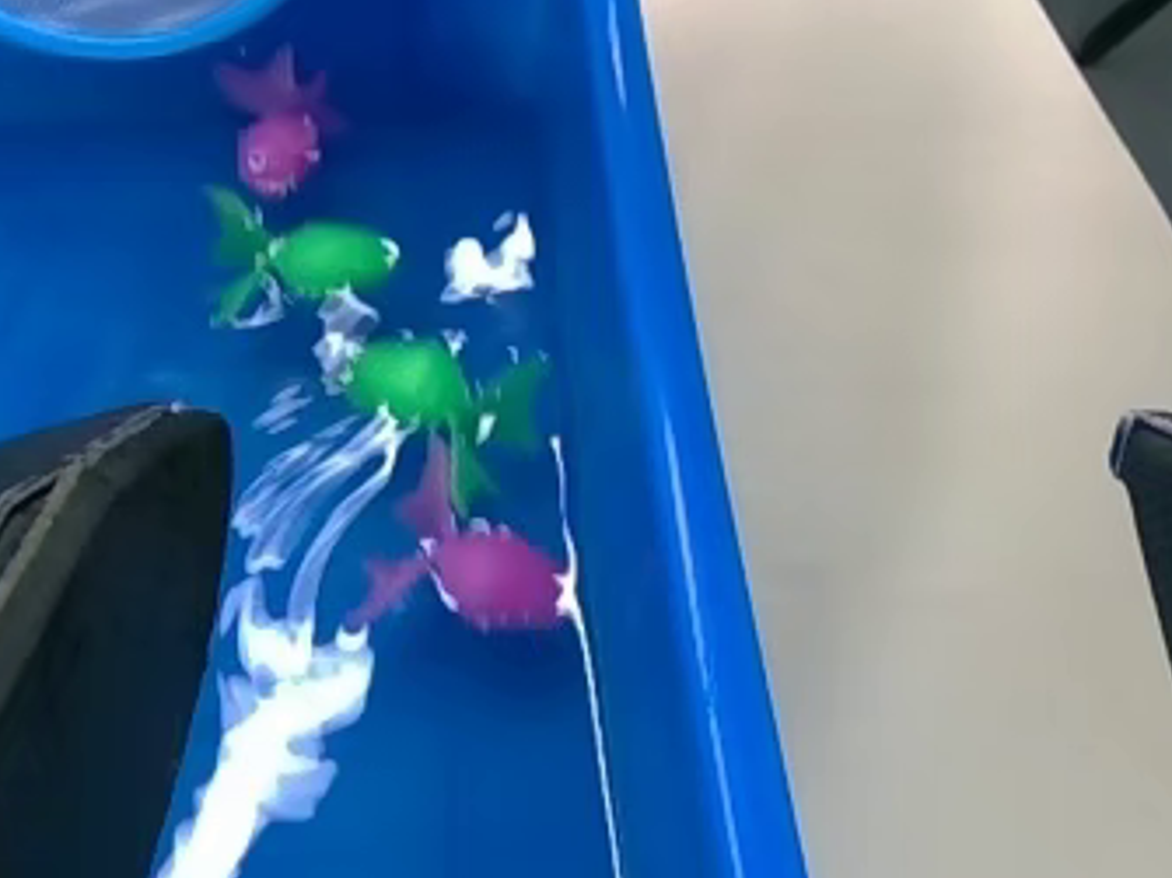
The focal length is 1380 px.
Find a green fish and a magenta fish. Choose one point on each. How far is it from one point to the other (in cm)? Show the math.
Green fish: pixel (316, 257), depth: about 25.9 cm
Magenta fish: pixel (285, 106), depth: about 27.4 cm
Gap in the image plane: about 3.3 cm
Depth gap = 27.4 - 25.9 = 1.5 cm
Distance = sqrt(gap in the image plane^2 + depth gap^2) = sqrt(3.3^2 + 1.5^2) = 3.6 cm
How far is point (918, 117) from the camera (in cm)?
35.6
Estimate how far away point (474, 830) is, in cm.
21.0
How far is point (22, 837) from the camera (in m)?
0.063
